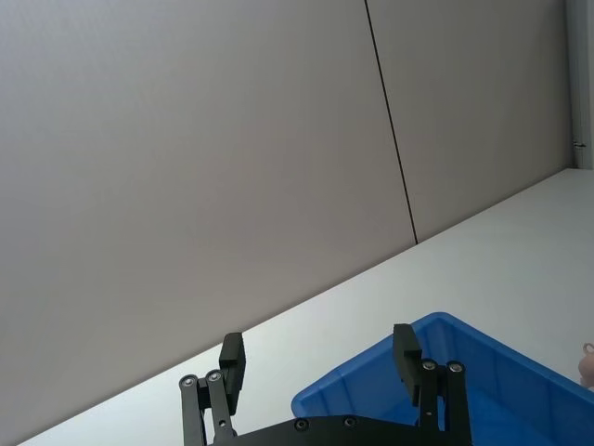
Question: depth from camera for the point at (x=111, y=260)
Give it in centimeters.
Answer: 49.7 cm

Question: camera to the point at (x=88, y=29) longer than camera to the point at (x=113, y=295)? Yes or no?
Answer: no

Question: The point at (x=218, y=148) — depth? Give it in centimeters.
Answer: 51.7 cm

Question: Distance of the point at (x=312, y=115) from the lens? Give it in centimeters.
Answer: 55.8 cm

